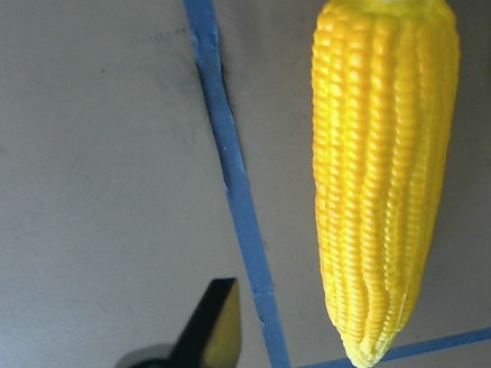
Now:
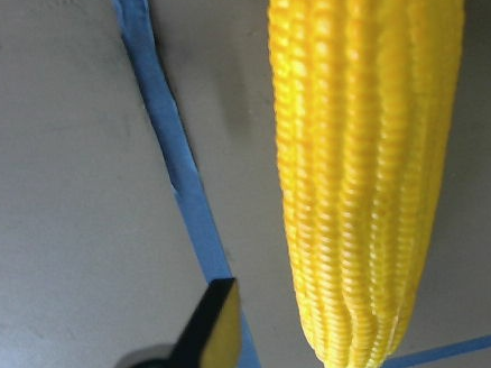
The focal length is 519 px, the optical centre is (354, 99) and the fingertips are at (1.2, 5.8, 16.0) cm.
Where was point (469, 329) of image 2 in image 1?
[468, 323]
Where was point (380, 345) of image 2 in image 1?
[391, 319]
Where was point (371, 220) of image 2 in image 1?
[386, 208]
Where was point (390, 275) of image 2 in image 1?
[401, 256]
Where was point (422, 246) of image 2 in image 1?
[426, 234]
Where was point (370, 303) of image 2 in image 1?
[384, 279]
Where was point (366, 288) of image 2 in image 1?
[381, 266]
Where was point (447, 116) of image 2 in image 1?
[447, 128]
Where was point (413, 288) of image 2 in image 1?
[418, 271]
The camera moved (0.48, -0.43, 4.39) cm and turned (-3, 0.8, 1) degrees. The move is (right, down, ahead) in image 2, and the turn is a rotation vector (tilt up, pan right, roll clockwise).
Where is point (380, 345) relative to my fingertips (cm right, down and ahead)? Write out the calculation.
Match in image 1: (391, 319)
Lens distortion: small
With the camera's turn undone = (391, 319) rotated by (3, -0.8, -1) degrees = (387, 287)
Disparity in y = 287 - 345 = -58 px
Pixels from centre = 287 - 99 = 188 px
Depth = (focal length * move down - pixels from centre * move ahead) / disparity = (519 * (-0.43) - 188 * 4.39) / (-58) = (-223.17 - 825.32) / (-58) = -1048.49 / (-58) = 18.1 cm
Right of the camera = (x - centre x) * depth / focal length = (380 - 354) * 18.1 / 519 = 0.9 cm
Down from the camera = (y - centre y) * depth / focal length = (345 - 99) * 18.1 / 519 = 8.6 cm
Offset = (right, down, depth) - fingertips = (0.9, 8.6, 18.1) - (1.2, 5.8, 16.0) = (-0.3, 2.8, 2.1) cm
Between the fingers? no
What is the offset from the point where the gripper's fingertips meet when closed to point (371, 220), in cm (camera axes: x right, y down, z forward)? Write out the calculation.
Match in image 1: (386, 208)
Lens distortion: small
With the camera's turn undone = (386, 208) rotated by (3, -0.8, -1) degrees = (380, 179)
Disparity in y = 179 - 220 = -41 px
Pixels from centre = 179 - 99 = 80 px
Depth = (focal length * move down - pixels from centre * move ahead) / disparity = (519 * (-0.43) - 80 * 4.39) / (-41) = (-223.17 - 351.2) / (-41) = -574.37 / (-41) = 14.0 cm
Right of the camera = (x - centre x) * depth / focal length = (371 - 354) * 14.0 / 519 = 0.5 cm
Down from the camera = (y - centre y) * depth / focal length = (220 - 99) * 14.0 / 519 = 3.3 cm
Offset = (right, down, depth) - fingertips = (0.5, 3.3, 14.0) - (1.2, 5.8, 16.0) = (-0.7, -2.5, -2.0) cm
Between the fingers? no
